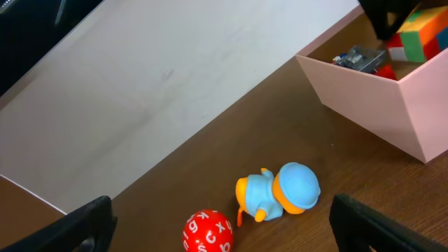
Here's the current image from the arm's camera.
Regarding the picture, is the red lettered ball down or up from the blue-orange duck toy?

Down

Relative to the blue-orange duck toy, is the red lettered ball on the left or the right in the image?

Left

